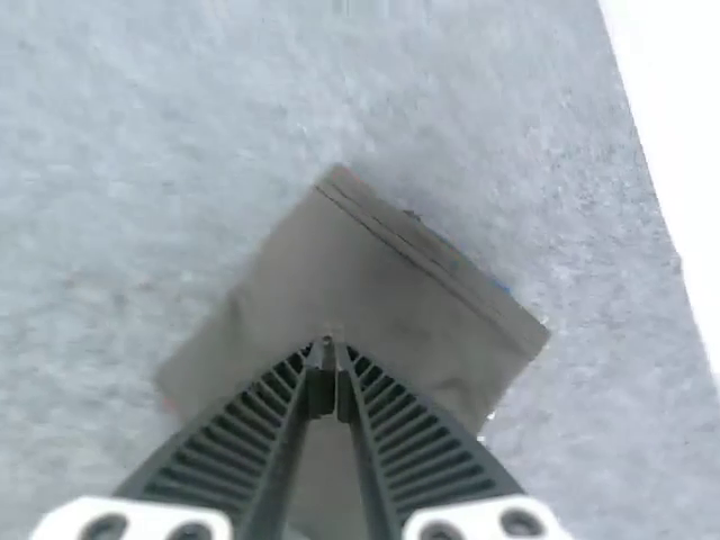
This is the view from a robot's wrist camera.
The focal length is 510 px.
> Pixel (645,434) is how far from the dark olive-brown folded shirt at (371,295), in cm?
approx. 25.5cm
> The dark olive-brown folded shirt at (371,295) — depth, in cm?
approx. 30.1cm
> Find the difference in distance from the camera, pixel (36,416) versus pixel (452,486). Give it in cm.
approx. 20.5cm
